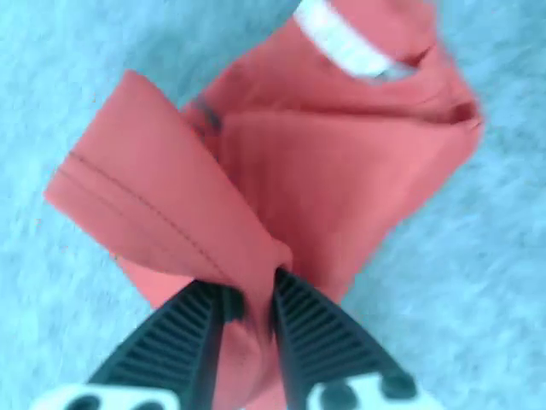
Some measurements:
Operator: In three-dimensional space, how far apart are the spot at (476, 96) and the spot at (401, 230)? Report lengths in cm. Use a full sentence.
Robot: A straight line from the spot at (476, 96) to the spot at (401, 230) would be 7.3 cm long.
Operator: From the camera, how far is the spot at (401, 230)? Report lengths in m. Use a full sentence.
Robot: The z-distance from the camera to the spot at (401, 230) is 0.197 m.
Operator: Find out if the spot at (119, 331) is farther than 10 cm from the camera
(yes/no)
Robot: yes
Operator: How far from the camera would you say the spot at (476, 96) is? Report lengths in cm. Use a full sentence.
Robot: The distance from the camera to the spot at (476, 96) is 18.5 cm.
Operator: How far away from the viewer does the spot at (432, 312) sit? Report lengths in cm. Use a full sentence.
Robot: Looking through the camera, the spot at (432, 312) is about 20.1 cm away.
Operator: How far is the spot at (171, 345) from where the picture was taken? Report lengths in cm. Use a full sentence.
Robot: In camera coordinates, the spot at (171, 345) has a depth of 9.1 cm.
